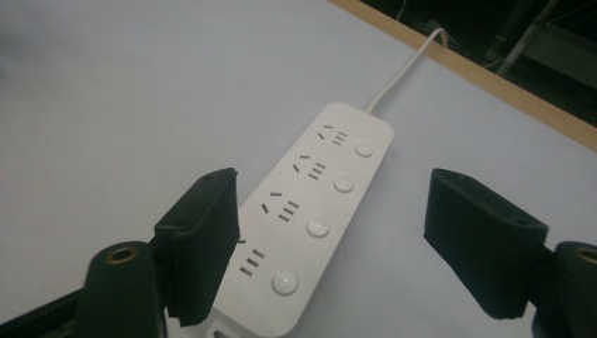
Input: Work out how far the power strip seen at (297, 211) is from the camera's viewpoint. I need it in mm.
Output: The power strip seen at (297, 211) sits about 206 millimeters away.
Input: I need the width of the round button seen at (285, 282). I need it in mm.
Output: It's about 14 millimeters across.
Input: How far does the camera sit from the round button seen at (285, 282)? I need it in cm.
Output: 17.3 centimeters or so.
